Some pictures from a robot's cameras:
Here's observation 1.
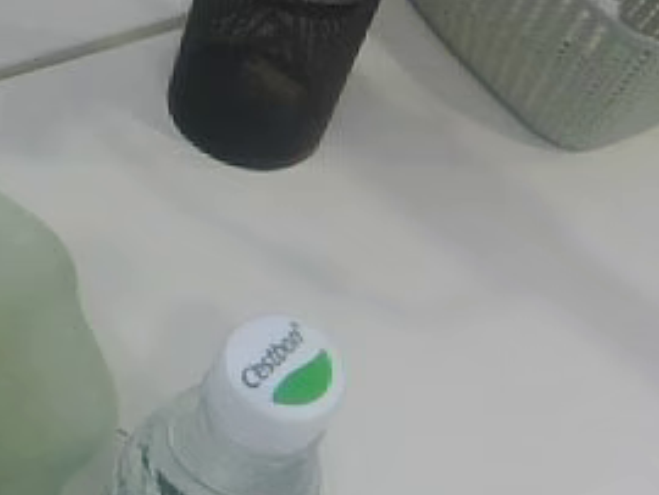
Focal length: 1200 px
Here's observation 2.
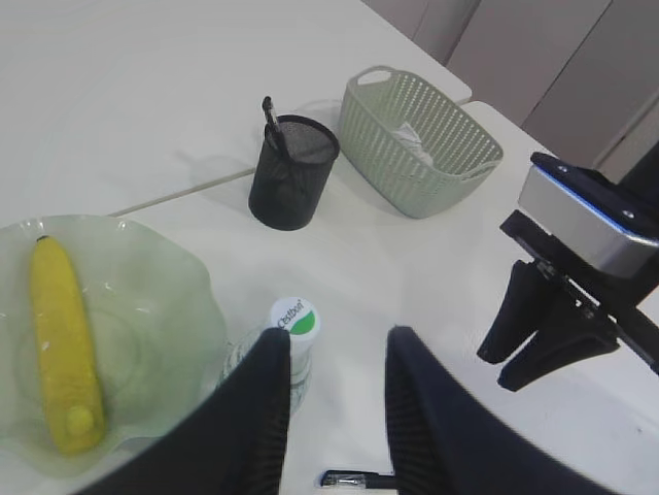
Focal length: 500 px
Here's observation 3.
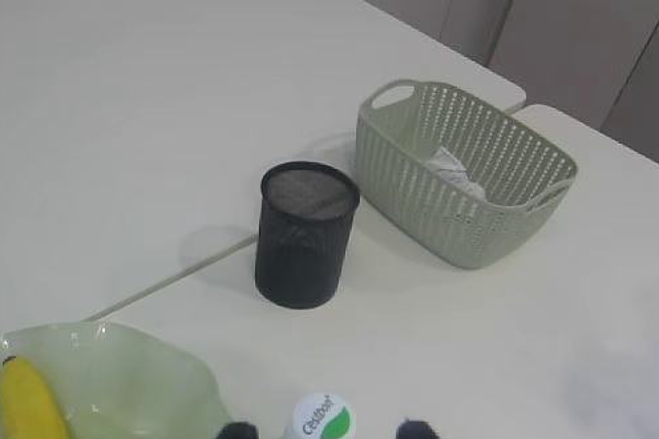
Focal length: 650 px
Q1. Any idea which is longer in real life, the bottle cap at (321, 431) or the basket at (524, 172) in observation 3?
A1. basket

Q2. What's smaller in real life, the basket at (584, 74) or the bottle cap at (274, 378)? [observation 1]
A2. bottle cap

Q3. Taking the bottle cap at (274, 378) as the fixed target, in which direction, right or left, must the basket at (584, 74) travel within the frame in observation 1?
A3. left

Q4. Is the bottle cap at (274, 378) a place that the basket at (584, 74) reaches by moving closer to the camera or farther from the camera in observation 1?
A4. closer

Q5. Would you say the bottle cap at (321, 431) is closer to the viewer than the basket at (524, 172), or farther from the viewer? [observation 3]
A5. closer

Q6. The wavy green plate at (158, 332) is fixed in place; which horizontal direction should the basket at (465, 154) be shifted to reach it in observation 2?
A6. left

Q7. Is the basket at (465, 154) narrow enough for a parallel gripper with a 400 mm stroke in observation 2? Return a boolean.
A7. true

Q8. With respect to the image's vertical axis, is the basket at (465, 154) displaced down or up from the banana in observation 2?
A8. up

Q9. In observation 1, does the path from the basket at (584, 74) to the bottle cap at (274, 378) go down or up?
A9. down

